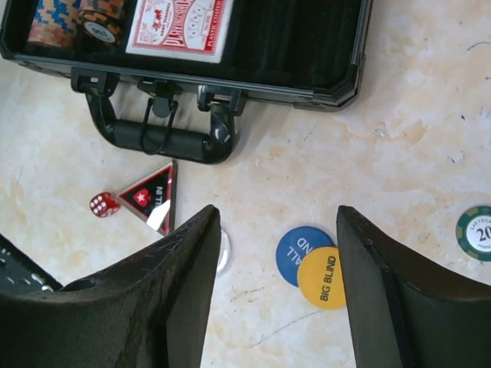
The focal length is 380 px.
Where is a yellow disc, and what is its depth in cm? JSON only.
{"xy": [319, 269], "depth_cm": 29.2}
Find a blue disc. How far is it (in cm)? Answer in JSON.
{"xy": [304, 239], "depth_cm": 30.2}
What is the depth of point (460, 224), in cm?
27.9
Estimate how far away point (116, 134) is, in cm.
33.0
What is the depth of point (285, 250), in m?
0.304
